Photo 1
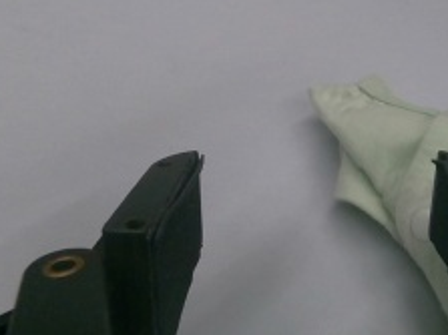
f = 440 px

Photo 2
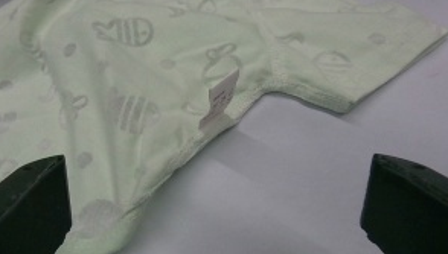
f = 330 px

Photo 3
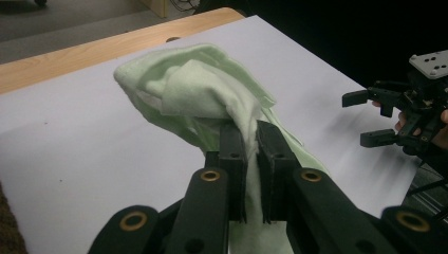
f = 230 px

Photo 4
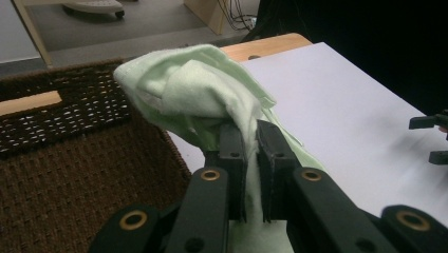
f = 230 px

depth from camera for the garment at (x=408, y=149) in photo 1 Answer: It's roughly 13.7cm from the lens.
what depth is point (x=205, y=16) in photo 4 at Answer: 187.0cm, roughly.
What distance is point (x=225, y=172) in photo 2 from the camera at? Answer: Approximately 15.2cm.
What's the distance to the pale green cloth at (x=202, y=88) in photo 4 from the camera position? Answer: 10.5cm.
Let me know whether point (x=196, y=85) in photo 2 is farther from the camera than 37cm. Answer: nope
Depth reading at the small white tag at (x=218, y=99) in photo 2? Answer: Around 14.6cm.
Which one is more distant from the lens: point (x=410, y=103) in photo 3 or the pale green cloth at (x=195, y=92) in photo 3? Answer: Point (x=410, y=103) in photo 3 is the farther one.
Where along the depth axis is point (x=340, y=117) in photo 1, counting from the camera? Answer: It's 16.5cm away.
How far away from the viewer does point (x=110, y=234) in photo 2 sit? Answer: It's roughly 12.4cm from the lens.
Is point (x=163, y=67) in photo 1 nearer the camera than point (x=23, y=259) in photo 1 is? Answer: nope
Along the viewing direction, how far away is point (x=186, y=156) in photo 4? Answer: Close to 36.3cm.
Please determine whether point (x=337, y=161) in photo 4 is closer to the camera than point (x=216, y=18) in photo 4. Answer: yep
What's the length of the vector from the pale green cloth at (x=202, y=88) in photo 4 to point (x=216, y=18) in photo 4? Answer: Looks like 186.0cm.
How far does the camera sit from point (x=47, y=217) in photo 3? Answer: It's 24.6cm away.
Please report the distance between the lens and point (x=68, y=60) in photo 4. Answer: That's 134.3cm.
